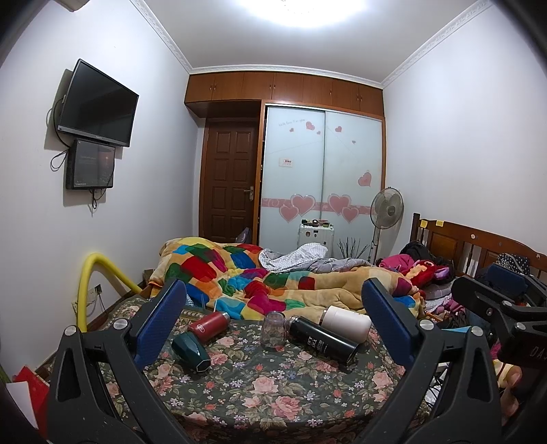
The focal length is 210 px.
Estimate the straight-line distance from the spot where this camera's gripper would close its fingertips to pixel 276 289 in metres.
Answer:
0.928

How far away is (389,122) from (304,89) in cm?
114.3

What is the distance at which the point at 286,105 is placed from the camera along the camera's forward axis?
225.5 centimetres

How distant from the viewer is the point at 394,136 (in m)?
2.066

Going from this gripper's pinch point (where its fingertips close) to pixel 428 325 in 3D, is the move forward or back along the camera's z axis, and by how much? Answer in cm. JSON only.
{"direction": "back", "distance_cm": 6.9}

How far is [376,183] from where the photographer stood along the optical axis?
2.367 metres

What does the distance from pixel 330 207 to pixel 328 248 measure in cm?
54.1

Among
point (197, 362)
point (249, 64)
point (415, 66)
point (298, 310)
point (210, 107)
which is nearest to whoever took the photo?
point (197, 362)

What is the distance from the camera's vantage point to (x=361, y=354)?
44.2cm

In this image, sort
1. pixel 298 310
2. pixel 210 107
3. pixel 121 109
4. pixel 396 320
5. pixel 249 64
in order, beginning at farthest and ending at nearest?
1. pixel 210 107
2. pixel 249 64
3. pixel 121 109
4. pixel 298 310
5. pixel 396 320

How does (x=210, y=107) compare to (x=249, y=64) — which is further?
(x=210, y=107)

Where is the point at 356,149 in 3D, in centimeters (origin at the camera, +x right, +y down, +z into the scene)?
(100.6, -85.7, 232.1)

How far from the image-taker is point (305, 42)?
1578 millimetres

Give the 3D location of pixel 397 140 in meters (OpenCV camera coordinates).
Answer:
(1.428, -0.923, 1.997)

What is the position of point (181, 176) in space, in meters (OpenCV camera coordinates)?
(-1.218, -0.569, 2.527)

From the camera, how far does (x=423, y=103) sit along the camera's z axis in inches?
54.89

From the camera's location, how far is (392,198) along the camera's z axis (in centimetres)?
186.4

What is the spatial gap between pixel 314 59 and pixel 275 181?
5.198 feet

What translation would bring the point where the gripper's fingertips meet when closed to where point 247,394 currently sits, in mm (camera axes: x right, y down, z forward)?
(-55, 333, 197)

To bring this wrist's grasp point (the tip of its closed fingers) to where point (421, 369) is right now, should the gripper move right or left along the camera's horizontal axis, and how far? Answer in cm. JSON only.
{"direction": "right", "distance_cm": 4.7}

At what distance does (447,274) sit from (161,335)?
4.795 feet

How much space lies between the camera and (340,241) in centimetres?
243.2

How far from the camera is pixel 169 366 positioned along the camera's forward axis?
1.213 ft

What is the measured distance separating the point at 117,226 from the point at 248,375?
1.517 meters

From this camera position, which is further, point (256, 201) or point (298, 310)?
point (256, 201)

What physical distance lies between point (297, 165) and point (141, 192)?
1.704 meters
